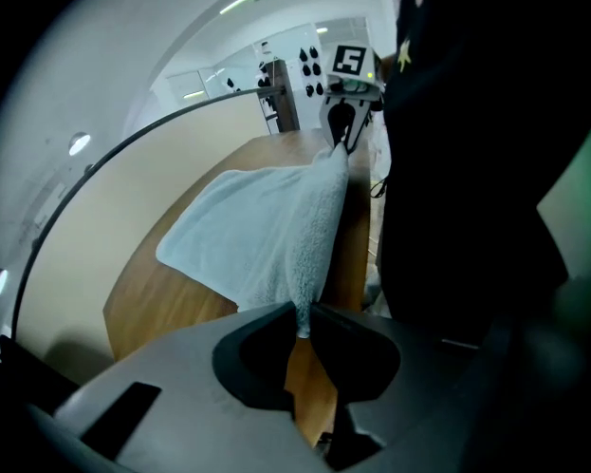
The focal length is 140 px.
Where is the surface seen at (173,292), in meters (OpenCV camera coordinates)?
(-0.209, 0.095, 0.192)

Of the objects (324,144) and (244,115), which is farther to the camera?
(244,115)

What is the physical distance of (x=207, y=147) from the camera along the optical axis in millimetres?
476

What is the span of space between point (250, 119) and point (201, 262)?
2.681 feet

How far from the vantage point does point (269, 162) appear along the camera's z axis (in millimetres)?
400

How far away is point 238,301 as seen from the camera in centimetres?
16.1

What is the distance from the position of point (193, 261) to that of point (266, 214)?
15.2 cm

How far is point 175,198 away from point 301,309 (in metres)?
0.563

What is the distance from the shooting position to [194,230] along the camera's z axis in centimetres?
26.6

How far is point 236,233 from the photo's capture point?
0.768 feet

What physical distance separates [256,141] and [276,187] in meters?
0.522

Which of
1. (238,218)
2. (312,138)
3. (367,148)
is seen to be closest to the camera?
(238,218)

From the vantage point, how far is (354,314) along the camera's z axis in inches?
3.05

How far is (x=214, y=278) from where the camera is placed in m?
0.190

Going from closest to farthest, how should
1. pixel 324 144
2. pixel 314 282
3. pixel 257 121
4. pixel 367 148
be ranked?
1. pixel 314 282
2. pixel 367 148
3. pixel 324 144
4. pixel 257 121

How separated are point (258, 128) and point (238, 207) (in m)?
0.724

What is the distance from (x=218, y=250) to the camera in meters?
0.220

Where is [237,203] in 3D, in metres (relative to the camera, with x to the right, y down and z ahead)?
(-0.122, -0.069, 0.285)

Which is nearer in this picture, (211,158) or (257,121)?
(211,158)

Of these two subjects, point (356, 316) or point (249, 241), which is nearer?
point (356, 316)

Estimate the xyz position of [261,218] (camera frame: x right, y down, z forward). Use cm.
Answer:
(-5.6, -2.9, 23.1)

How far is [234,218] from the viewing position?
257 mm

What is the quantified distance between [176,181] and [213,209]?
0.294 meters
